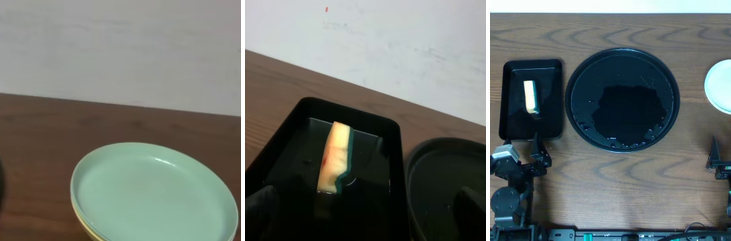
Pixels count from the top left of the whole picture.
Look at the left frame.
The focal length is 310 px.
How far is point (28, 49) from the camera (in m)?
0.578
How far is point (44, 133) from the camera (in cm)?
49.4
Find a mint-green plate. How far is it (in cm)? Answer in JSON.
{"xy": [156, 200], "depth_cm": 36.9}
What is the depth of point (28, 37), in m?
0.568
